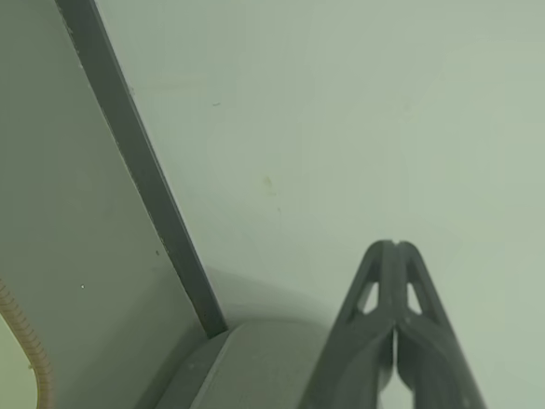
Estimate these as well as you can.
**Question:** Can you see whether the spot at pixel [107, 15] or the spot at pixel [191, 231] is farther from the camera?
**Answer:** the spot at pixel [191, 231]

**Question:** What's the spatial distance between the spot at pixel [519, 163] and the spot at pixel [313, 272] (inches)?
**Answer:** approx. 13.8 inches

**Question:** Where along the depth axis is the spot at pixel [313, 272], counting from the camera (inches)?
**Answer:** approx. 28.4 inches

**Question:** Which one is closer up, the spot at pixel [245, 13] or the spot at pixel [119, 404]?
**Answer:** the spot at pixel [245, 13]

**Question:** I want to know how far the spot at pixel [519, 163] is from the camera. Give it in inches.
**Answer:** approx. 20.3 inches

